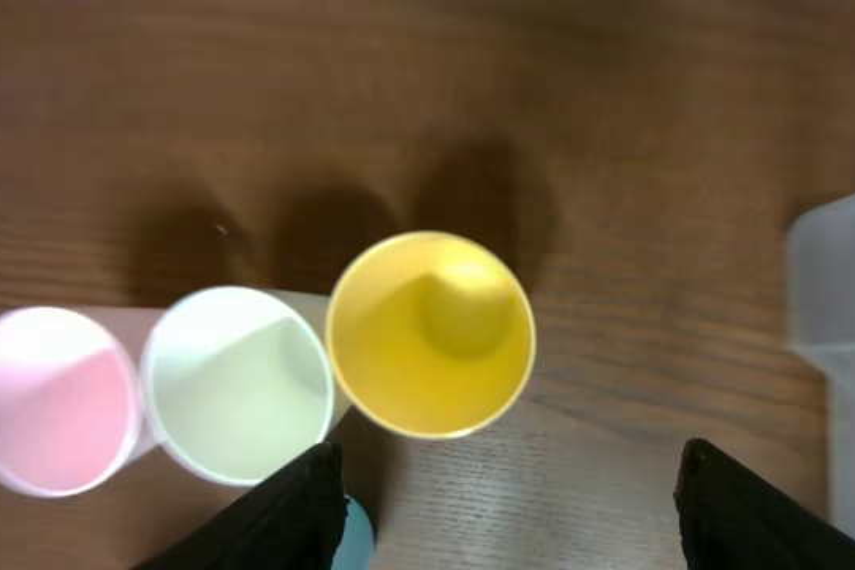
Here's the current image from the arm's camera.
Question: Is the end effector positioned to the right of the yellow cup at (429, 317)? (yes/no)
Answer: yes

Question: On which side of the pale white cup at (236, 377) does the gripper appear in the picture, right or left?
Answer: right

